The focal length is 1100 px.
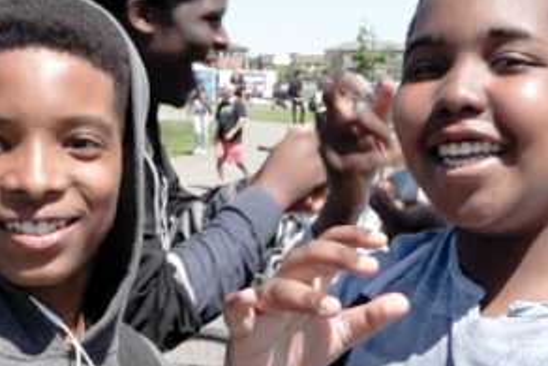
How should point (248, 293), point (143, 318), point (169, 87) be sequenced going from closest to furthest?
point (248, 293) → point (143, 318) → point (169, 87)

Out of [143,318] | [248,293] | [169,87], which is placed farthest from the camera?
[169,87]

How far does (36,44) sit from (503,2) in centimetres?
76

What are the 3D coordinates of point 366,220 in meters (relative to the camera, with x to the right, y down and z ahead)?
(0.30, 0.12, 3.59)

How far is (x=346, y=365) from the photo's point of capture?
193 cm

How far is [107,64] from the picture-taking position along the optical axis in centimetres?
188

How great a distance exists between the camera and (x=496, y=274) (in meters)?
1.86

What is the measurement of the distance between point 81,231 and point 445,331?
0.62 meters

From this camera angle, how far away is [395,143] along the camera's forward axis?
253cm

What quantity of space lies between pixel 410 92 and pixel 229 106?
50.5ft

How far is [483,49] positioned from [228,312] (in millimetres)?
585

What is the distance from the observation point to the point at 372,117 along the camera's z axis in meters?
2.44

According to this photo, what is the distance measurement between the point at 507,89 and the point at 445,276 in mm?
359

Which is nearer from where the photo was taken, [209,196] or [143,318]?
[143,318]

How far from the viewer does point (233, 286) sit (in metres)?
2.80

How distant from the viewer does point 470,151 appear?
5.84 ft

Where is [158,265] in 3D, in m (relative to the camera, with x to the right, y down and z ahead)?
(-0.28, 0.20, 2.61)

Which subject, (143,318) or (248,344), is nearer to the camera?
(248,344)

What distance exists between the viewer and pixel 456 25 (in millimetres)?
1810

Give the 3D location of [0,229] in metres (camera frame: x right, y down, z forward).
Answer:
(-0.44, 0.08, 1.74)

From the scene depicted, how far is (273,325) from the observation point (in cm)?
173

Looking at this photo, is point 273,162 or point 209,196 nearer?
point 273,162

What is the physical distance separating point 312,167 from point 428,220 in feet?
1.10
